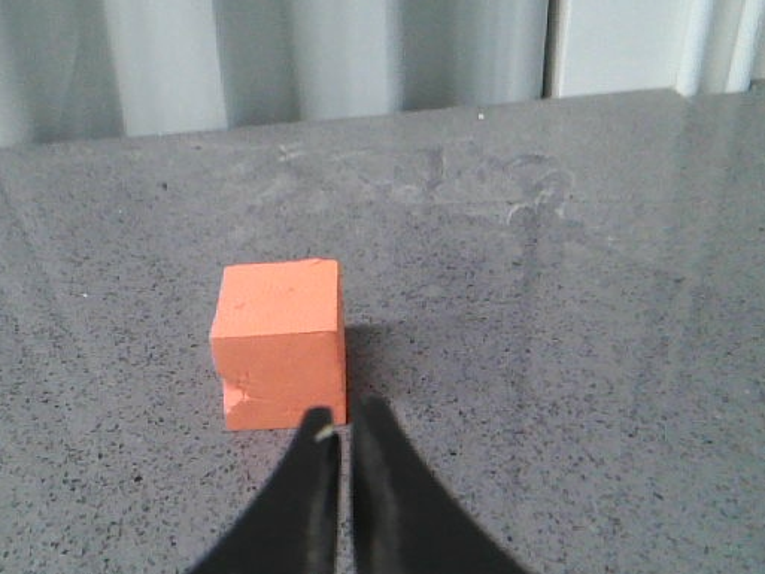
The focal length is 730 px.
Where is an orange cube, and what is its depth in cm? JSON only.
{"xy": [278, 334], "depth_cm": 33.3}
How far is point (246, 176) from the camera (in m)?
0.606
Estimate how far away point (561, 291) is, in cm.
44.7
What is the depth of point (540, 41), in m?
0.675
